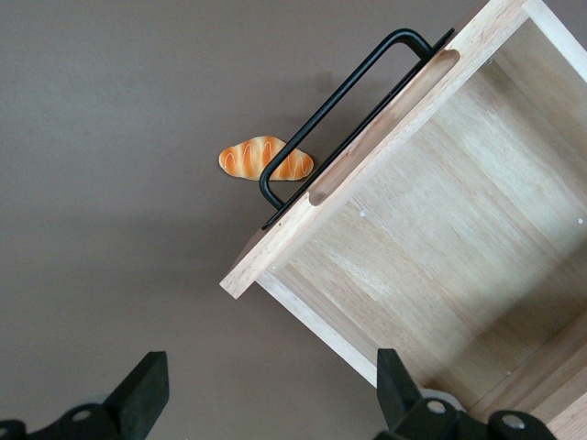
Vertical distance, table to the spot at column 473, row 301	173 mm.
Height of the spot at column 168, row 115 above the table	0 mm.
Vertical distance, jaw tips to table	369 mm.
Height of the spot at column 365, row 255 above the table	175 mm.
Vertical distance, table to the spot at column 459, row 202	174 mm.
